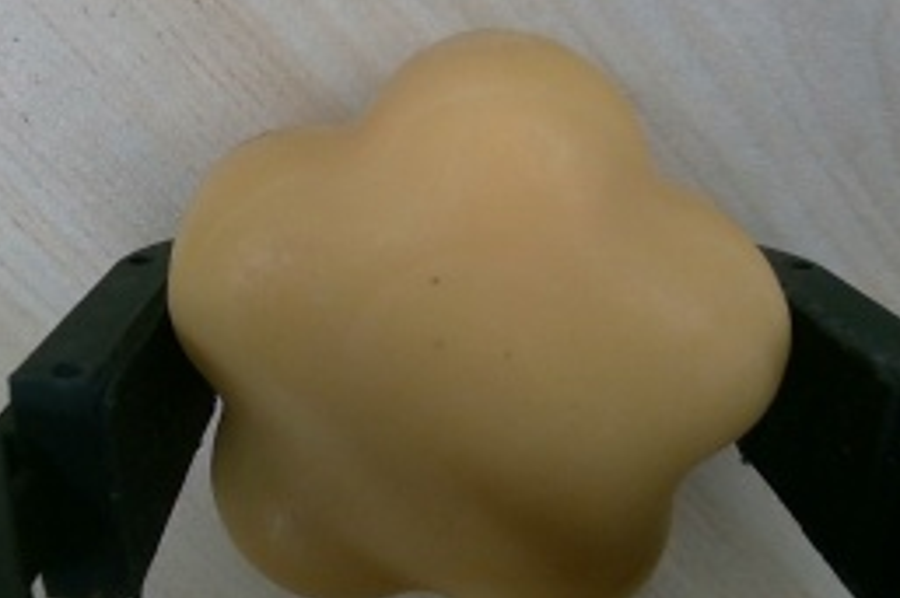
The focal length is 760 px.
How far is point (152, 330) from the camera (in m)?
0.074
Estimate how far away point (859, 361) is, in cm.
7.0
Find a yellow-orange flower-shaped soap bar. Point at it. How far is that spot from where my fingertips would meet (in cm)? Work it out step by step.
Where the fingertips would meet: pixel (451, 285), depth ≈ 11.2 cm
Yellow-orange flower-shaped soap bar: pixel (481, 319), depth ≈ 6.7 cm
Forward = object depth - fingertip depth = 6.7 - 11.2 = -4.5 cm
Right of the fingertips ≈ -0.1 cm
Down from the fingertips ≈ 0.0 cm
Distance = √(forward² + right² + down²) = √((-4.5)² + (-0.1)² + 0.0²) = 4.5 cm
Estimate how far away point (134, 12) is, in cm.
10.2
